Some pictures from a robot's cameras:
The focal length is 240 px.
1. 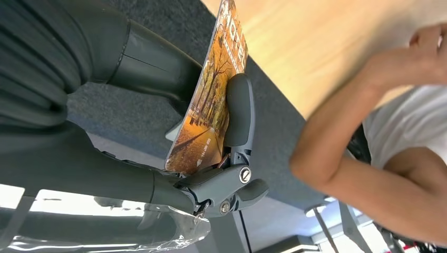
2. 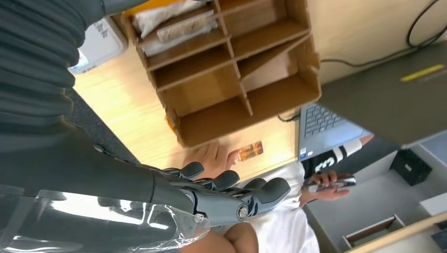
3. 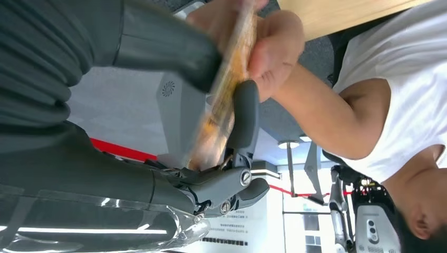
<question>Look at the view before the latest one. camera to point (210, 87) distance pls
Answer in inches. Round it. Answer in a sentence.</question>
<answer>I'd say 13 inches.</answer>
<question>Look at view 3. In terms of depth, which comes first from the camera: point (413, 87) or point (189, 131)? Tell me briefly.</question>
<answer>Going with point (413, 87).</answer>
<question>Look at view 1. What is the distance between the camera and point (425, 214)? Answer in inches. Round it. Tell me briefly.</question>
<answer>Maybe 17 inches.</answer>
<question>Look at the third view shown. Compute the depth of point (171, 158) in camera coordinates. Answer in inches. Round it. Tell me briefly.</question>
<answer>44 inches.</answer>
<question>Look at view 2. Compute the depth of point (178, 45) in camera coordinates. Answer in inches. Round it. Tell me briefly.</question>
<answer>11 inches from the camera.</answer>
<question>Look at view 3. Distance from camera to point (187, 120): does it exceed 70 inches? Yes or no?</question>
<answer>No</answer>
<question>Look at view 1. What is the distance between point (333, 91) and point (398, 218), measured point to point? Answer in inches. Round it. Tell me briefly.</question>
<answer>Roughly 11 inches in a straight line.</answer>
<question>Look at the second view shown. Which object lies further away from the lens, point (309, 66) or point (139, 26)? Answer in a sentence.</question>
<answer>Point (309, 66) is deeper.</answer>
